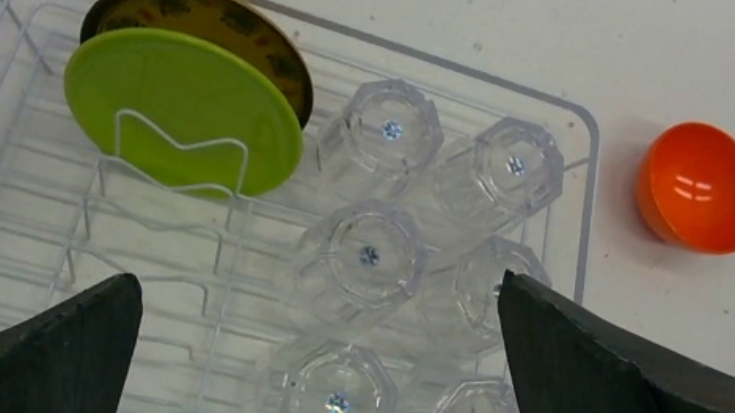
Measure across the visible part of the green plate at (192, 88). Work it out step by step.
Real size ≈ 14.5 cm
Edges: (73, 57), (293, 167)
Size in pixels = √((293 − 73)² + (167 − 57)²) = 246 px
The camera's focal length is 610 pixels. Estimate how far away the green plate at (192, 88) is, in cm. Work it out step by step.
Distance from the camera = focal length × real size ÷ size in pixels = 610 × 14.5 ÷ 246 = 36.0 cm
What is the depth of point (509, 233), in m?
0.503
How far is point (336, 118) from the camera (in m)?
0.378
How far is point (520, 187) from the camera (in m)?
0.394
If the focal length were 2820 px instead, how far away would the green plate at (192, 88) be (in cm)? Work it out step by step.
Distance from the camera = focal length × real size ÷ size in pixels = 2820 × 14.5 ÷ 246 = 166.2 cm
